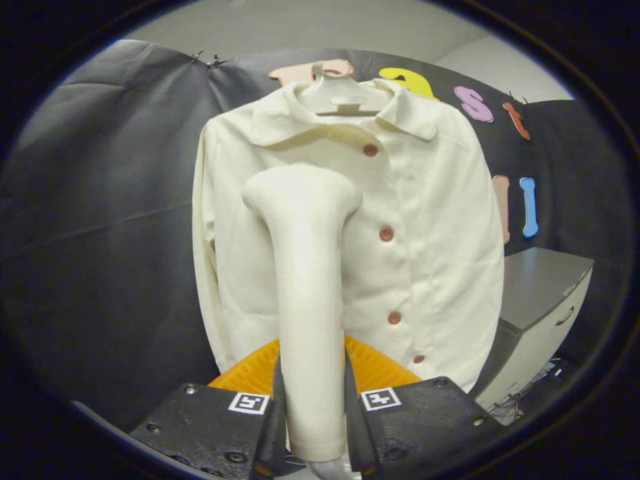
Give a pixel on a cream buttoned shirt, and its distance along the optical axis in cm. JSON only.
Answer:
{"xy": [431, 267], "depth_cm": 21.2}

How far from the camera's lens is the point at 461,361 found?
20.5 centimetres

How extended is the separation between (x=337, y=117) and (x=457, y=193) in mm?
173

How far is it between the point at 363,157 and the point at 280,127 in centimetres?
9.8

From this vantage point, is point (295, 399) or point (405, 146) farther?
point (405, 146)

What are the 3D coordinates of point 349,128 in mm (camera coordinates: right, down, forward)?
(31, -133, 198)

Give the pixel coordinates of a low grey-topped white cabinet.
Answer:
(541, 300)

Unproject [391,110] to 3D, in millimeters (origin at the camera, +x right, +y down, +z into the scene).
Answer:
(82, -172, 199)

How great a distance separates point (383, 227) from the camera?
214 millimetres

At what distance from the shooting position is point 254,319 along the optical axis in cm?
21.1

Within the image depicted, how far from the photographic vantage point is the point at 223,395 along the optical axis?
5.8 cm

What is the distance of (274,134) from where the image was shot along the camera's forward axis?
209mm

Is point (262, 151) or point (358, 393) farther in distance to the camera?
point (262, 151)

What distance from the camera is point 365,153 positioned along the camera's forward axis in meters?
0.211

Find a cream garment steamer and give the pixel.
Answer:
(307,280)

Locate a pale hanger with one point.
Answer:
(339,100)

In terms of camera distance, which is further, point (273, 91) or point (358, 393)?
point (273, 91)

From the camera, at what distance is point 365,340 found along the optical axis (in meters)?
0.209

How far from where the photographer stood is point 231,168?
0.219 m

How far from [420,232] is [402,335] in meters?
0.129

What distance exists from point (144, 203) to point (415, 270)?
1.454 feet
